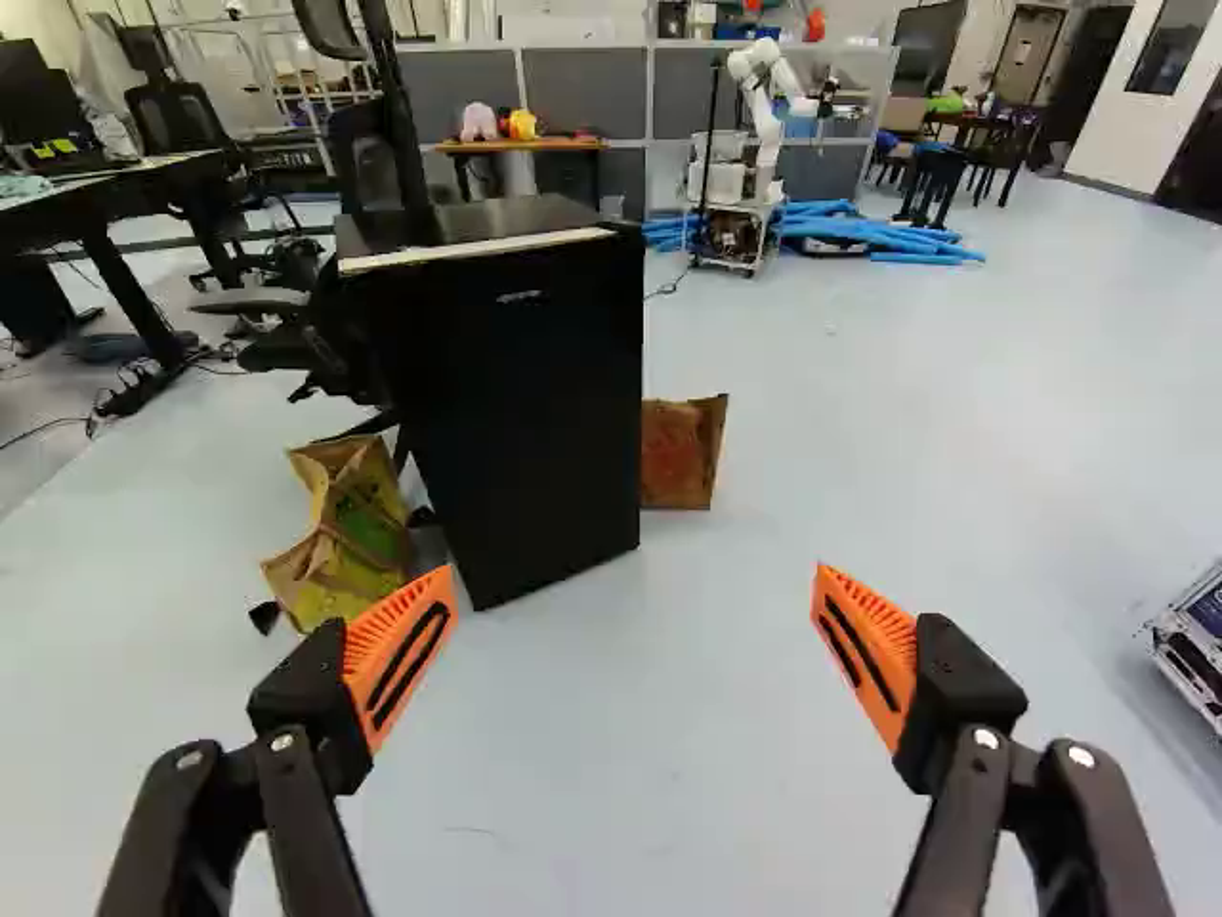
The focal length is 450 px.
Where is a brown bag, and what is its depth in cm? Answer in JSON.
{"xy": [684, 451], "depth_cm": 129.1}
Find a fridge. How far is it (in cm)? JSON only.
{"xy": [508, 421], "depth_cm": 82.8}
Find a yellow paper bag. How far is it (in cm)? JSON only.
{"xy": [344, 535], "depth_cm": 100.3}
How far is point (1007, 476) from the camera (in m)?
1.498
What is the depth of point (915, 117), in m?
4.832
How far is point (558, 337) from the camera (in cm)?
77.9
